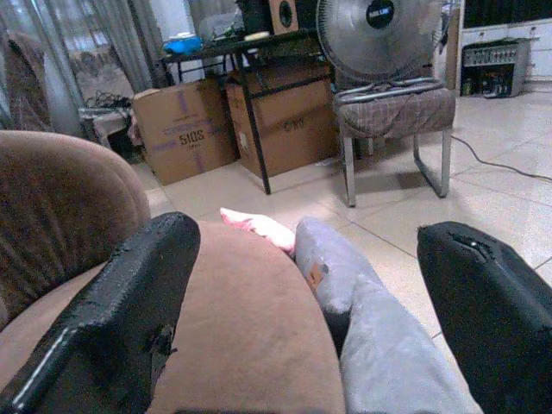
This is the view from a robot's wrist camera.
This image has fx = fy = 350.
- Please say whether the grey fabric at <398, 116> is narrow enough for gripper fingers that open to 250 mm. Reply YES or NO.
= YES
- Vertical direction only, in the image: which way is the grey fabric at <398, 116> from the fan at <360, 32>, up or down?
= down
